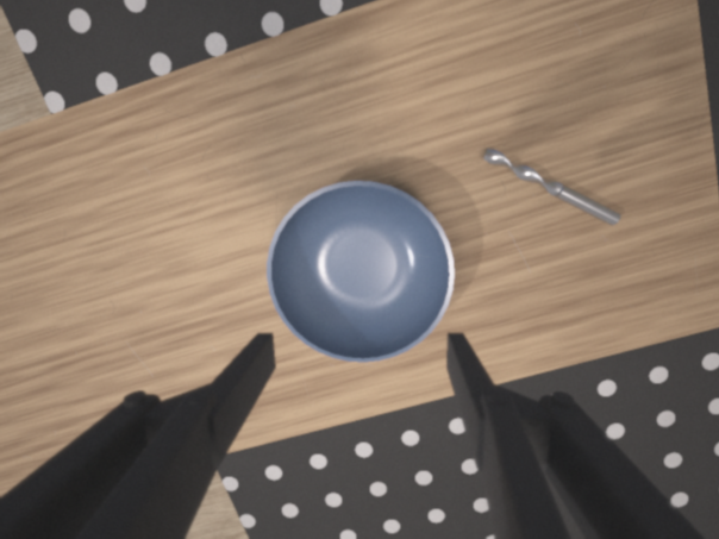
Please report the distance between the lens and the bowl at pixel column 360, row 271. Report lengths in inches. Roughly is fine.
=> Estimated at 11 inches.
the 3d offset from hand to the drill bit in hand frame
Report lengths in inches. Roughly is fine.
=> The drill bit is 5 inches to the right, 2 inches up and 6 inches forward.
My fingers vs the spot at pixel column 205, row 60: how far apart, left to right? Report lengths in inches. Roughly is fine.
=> About 5 inches to the left.
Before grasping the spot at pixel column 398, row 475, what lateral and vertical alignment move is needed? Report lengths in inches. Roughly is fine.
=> Needs 1 inch to the right and 8 inches down to point at the spot at pixel column 398, row 475.
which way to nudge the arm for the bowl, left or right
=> Hmm, left.
